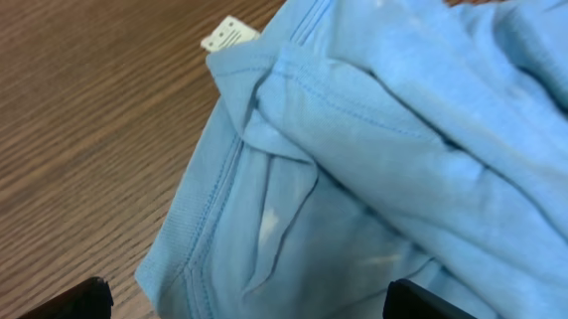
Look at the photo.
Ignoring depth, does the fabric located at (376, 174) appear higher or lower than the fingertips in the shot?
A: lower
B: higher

B: higher

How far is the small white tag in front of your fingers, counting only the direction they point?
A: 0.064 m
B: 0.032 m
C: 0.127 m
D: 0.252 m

C: 0.127 m

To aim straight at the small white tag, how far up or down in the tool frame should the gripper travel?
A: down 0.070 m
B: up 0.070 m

B: up 0.070 m

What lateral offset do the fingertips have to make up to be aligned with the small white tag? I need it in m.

Left 0.008 m.

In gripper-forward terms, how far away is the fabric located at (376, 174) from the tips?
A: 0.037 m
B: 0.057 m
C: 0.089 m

B: 0.057 m

